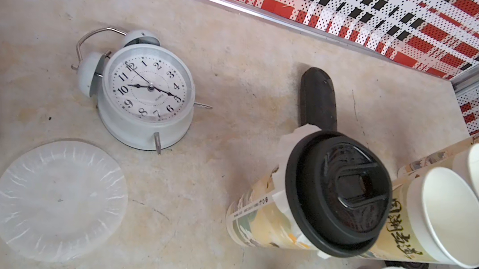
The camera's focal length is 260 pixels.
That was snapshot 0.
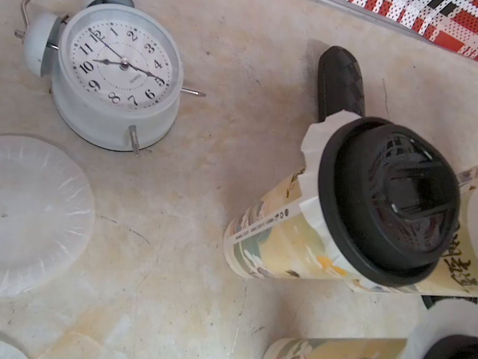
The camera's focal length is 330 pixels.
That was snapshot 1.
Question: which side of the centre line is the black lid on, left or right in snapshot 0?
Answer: right

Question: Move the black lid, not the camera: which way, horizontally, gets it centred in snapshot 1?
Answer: left

